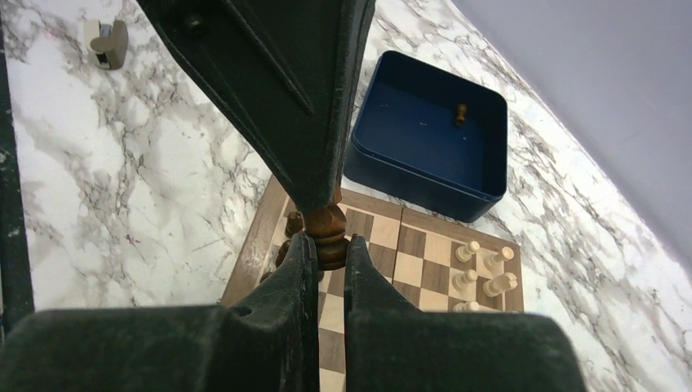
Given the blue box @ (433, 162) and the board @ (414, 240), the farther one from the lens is the blue box.
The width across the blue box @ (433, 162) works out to 19.7 cm.
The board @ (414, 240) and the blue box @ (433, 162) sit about 13.8 cm from each other.
